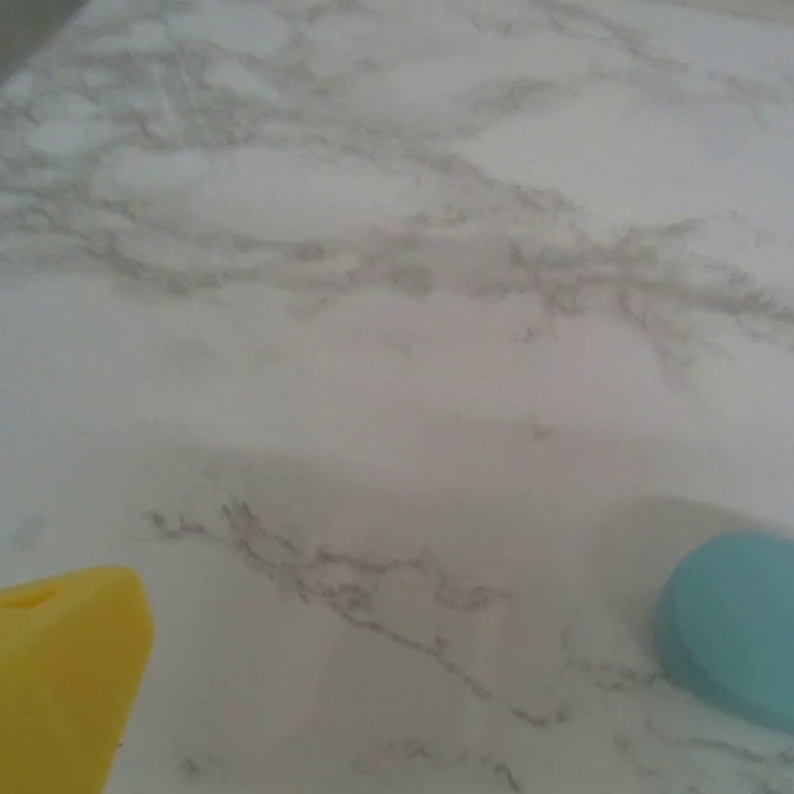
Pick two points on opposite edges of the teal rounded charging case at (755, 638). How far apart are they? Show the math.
Physical span ≈ 4.2 cm
Edge pixels: (734, 715), (784, 539)
Apparent span = √((784 − 734)² + (715 − 539)²) = 183 px
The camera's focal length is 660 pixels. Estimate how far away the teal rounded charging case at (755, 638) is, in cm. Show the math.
Distance = focal length × physical span / apparent span = 660 × 4.2 / 183 = 15.1 cm
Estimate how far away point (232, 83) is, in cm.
28.5
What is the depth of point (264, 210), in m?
0.242
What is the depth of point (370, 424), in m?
0.196
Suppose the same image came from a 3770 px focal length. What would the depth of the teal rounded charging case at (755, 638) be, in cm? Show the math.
Distance = focal length × physical span / apparent span = 3770 × 4.2 / 183 = 86.5 cm
